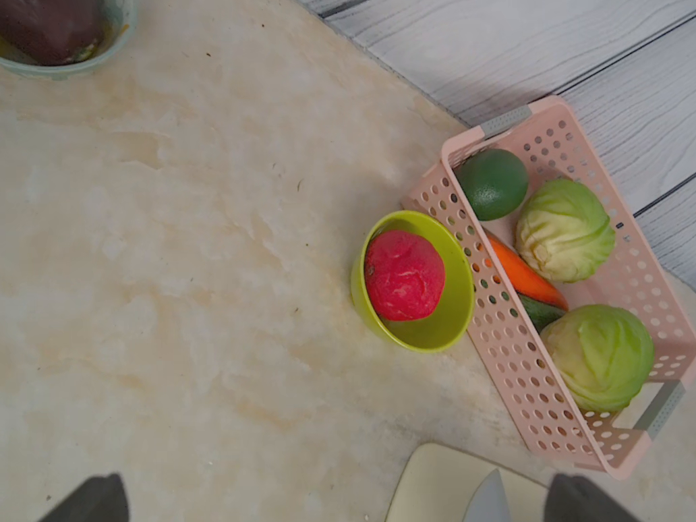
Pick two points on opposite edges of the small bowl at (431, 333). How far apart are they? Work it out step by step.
Real span ≈ 10.2 cm
Edges: (391, 341), (442, 225)
Span in pixels = √((442 - 391)² + (341 - 225)²) = 127 px
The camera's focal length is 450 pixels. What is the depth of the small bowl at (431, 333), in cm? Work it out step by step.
Depth = focal length × real span / span in pixels = 450 × 10.2 / 127 = 36.1 cm
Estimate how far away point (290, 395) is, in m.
0.346
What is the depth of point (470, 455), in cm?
39.3
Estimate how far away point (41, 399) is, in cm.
28.0
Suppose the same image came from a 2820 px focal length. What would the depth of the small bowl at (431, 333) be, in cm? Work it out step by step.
Depth = focal length × real span / span in pixels = 2820 × 10.2 / 127 = 226.5 cm
